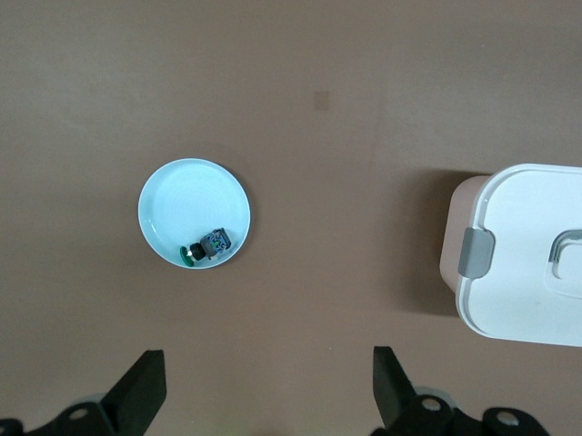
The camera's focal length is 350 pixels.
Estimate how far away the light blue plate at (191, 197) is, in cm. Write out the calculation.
Real size ~ 18.5 cm
Edge pixels: (138, 213), (249, 213)
Apparent size = 249 - 138 = 111 px
Depth = focal length * real size / apparent size = 350 * 18.5 / 111 = 58.3 cm
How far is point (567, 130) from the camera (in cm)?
56.3
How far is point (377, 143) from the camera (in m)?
0.57
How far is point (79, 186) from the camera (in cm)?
58.8
